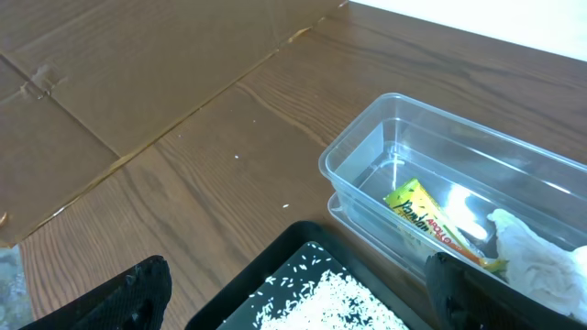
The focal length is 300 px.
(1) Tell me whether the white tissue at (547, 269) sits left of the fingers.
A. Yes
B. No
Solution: B
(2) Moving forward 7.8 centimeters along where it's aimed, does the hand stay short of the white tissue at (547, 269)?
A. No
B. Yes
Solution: B
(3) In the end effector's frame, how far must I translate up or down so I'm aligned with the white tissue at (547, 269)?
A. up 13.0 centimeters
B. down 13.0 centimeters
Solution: B
